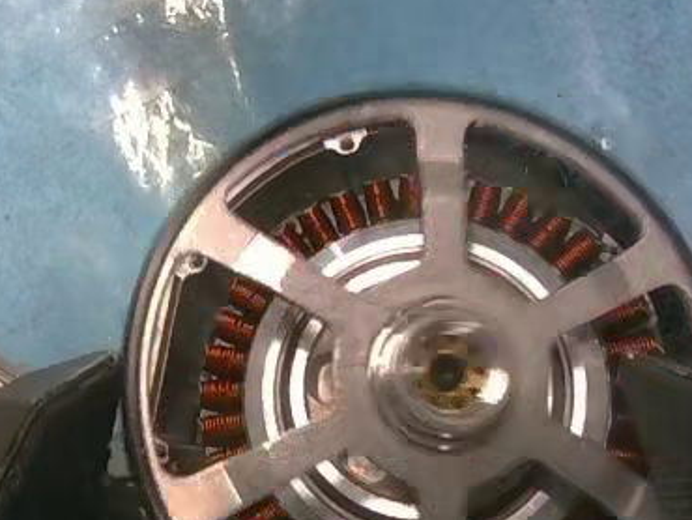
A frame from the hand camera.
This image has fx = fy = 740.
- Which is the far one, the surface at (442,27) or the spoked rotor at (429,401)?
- the surface at (442,27)
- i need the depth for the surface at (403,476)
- Maybe 10.0 cm.
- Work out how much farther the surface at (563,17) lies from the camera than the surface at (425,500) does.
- It's 7.0 cm deeper.
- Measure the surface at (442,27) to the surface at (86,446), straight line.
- Straight line: 12.8 cm.
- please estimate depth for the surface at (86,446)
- Its depth is about 8.5 cm.
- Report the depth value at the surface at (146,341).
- It's about 10.7 cm away.
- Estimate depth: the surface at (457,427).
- About 10.1 cm.
